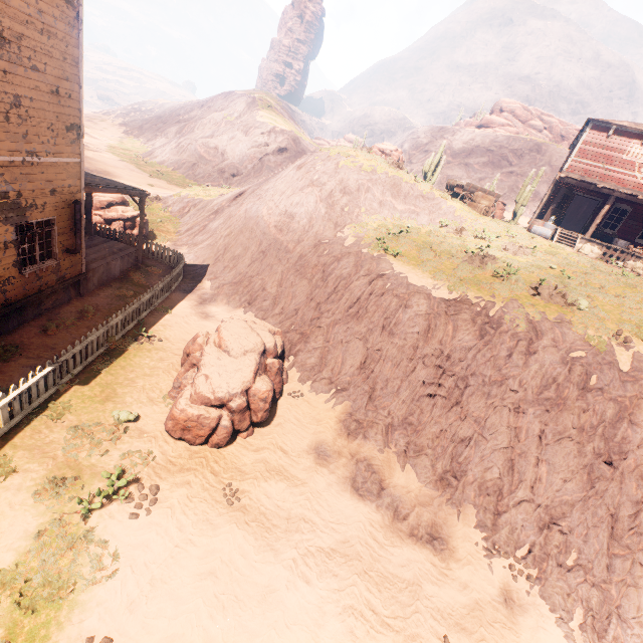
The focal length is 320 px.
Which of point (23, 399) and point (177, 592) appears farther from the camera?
point (23, 399)

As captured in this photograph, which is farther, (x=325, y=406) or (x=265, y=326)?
(x=265, y=326)

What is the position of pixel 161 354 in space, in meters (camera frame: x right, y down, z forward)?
(-5.51, 1.12, 11.05)

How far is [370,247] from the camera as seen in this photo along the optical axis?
14.6m

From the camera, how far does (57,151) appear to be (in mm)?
9508

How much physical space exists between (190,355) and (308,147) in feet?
145

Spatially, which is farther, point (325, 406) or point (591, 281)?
point (591, 281)

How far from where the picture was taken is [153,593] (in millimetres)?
5586

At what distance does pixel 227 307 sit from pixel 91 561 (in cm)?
1064

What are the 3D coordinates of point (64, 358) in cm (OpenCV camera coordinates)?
(-676, 97, 846)

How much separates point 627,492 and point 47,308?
17.9 metres

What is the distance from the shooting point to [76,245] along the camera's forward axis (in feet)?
35.7

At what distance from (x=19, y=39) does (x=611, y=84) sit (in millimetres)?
116046

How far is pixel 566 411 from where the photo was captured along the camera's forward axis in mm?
8914

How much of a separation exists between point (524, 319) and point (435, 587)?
26.3 feet

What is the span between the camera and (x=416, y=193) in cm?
1916

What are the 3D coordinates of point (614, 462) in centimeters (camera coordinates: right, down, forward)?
(744, 359, 817)

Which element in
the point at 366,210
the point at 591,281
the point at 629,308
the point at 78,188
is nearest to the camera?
the point at 78,188

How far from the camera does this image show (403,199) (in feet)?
61.9

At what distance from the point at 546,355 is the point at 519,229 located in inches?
452

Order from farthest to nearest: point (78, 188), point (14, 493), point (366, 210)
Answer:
point (366, 210) > point (78, 188) > point (14, 493)

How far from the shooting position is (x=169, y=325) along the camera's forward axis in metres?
12.6

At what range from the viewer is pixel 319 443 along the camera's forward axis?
383 inches
